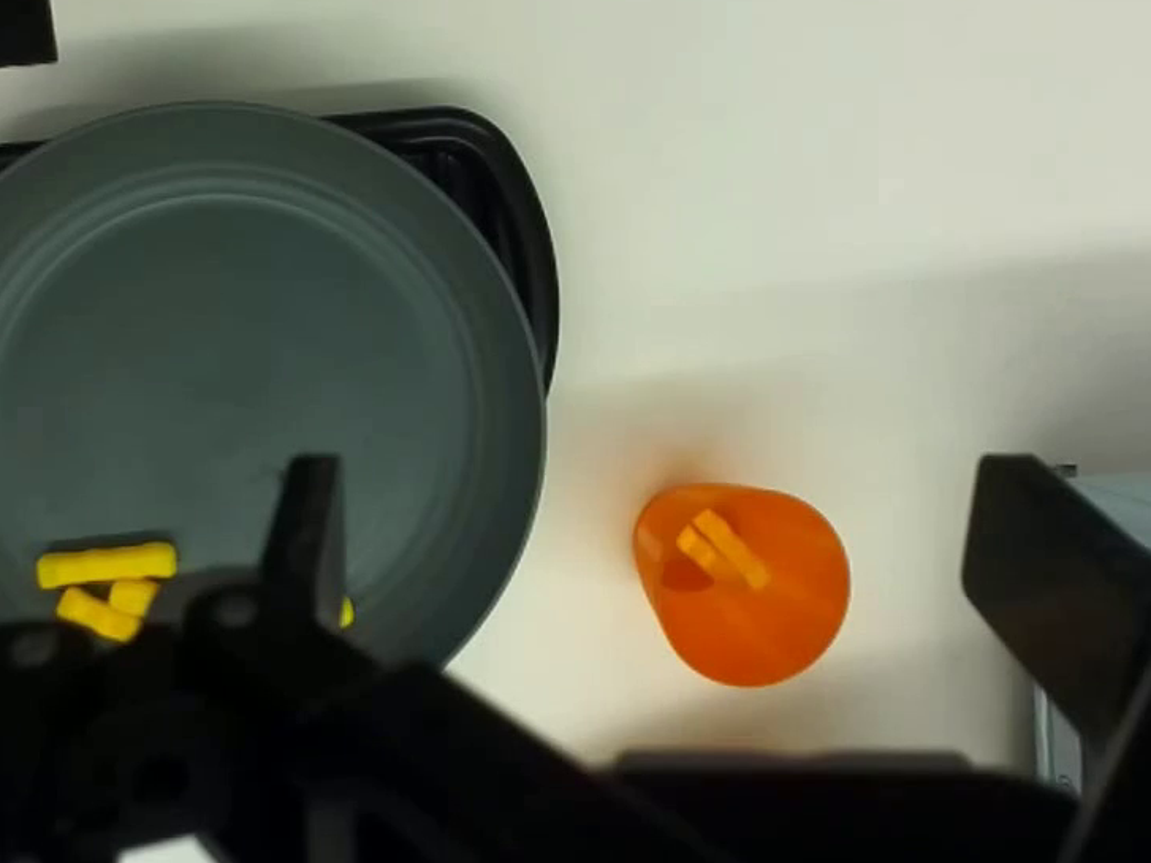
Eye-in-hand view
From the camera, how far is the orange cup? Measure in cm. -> 43.9 cm
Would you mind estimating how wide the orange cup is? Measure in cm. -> 7.6 cm
